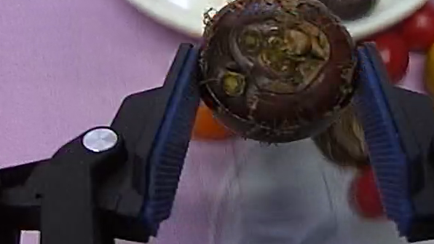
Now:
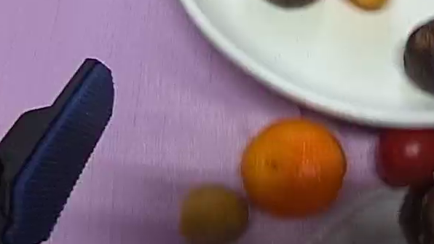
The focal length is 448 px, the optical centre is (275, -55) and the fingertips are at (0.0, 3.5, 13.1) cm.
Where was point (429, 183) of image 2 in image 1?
[331, 105]
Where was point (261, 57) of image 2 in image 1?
[173, 8]
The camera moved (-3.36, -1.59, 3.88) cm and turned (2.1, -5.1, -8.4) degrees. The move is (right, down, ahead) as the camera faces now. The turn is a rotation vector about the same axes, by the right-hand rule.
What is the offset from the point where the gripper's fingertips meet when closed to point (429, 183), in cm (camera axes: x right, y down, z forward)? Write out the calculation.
Same point in image 1: (331, 105)
Lens distortion: too large to triangulate
Depth by eye ≈ 16.7 cm
Right of the camera ≈ 6.7 cm
Down from the camera ≈ 10.3 cm
Offset = (right, down, depth) − fingertips = (6.7, 10.3, 16.7) − (0.0, 3.5, 13.1) = (6.7, 6.8, 3.6) cm
Between the fingers? no
